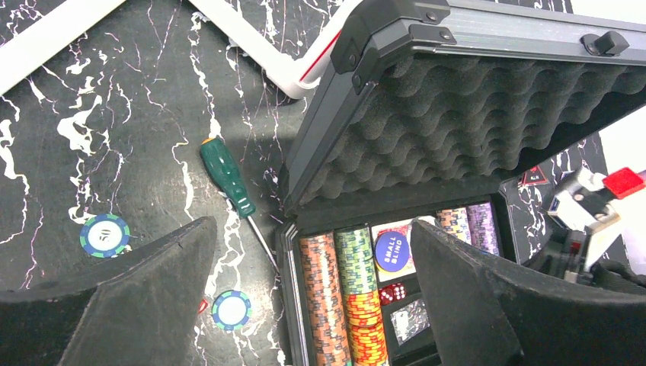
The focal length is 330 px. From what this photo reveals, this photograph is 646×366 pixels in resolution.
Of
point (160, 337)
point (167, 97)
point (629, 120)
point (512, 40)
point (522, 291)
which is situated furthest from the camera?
point (629, 120)

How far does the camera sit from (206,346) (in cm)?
32.7

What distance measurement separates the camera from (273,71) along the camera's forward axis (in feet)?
1.20

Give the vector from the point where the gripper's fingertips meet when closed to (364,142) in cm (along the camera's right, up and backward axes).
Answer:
(3.9, 5.2, -10.7)

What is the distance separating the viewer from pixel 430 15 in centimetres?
15.5

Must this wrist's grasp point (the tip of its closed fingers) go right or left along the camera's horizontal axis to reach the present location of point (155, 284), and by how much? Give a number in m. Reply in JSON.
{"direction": "left", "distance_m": 0.044}

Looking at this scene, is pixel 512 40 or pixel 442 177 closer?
pixel 512 40

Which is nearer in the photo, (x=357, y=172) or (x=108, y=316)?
(x=108, y=316)

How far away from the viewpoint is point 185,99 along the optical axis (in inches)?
13.62

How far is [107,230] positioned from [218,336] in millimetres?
149

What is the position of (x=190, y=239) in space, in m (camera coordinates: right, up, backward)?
(-0.046, -0.020, -0.121)

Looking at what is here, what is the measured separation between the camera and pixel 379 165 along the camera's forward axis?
31.2 centimetres

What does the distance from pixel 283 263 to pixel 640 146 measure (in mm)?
728

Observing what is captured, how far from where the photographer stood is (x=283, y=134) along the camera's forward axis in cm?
38.5

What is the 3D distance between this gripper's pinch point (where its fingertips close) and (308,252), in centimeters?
19.2

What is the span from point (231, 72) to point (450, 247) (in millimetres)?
332

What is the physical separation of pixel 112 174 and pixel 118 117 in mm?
57

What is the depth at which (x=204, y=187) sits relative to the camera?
1.128ft

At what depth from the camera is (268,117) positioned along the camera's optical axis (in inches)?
14.95

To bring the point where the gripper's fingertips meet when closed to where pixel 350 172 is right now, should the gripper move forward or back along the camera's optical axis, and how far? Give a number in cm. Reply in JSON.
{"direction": "forward", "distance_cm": 14.2}

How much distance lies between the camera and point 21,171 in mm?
286

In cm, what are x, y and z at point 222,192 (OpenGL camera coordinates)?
(-10.1, -0.7, -35.0)

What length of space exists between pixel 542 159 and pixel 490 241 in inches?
4.67

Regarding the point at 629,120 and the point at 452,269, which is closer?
the point at 452,269

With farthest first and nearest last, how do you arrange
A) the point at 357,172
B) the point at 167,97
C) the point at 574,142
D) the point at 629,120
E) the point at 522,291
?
the point at 629,120
the point at 574,142
the point at 167,97
the point at 357,172
the point at 522,291

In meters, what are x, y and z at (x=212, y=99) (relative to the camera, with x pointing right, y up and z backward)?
(-0.113, 0.094, -0.357)

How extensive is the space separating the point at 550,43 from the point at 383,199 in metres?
0.21
